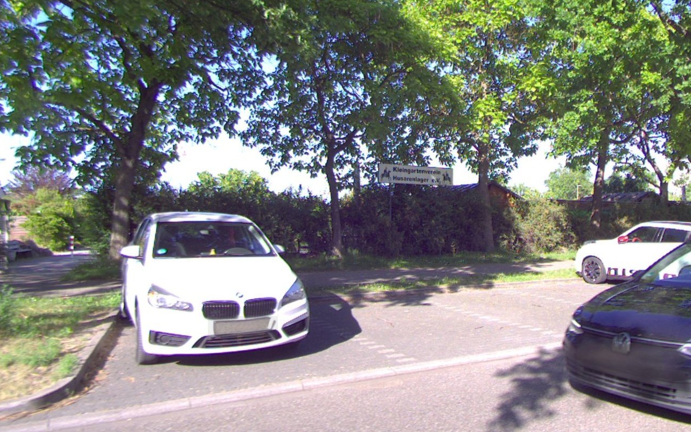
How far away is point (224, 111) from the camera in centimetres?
1741

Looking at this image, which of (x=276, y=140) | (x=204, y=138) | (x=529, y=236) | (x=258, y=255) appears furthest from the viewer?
(x=529, y=236)

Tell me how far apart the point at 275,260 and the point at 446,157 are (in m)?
16.4

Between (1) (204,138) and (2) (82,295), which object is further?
(1) (204,138)

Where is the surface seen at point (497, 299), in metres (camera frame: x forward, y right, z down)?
(9.78, 2.88, 1.52)

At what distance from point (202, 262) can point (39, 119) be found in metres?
10.6

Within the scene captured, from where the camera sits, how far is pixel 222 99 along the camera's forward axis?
1708cm

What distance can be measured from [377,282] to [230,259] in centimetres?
545

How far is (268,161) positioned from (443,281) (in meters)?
9.36

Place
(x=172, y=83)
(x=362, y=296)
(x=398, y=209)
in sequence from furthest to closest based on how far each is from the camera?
(x=398, y=209) > (x=172, y=83) > (x=362, y=296)

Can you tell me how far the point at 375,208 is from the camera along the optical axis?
1667cm

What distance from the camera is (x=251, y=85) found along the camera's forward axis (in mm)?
17683

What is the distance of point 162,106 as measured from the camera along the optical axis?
52.5 ft

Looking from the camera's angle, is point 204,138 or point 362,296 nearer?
point 362,296

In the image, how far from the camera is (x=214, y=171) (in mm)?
44571

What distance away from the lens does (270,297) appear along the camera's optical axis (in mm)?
5586

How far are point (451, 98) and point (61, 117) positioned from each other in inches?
447

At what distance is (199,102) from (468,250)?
10198 mm

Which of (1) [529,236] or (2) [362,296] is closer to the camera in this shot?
(2) [362,296]

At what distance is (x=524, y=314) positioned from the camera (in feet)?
27.3

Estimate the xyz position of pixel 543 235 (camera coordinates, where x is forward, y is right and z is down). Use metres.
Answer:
(19.81, 7.62, 0.71)

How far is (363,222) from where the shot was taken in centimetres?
1654

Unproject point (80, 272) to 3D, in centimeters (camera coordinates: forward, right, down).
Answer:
(1186, -557, 114)
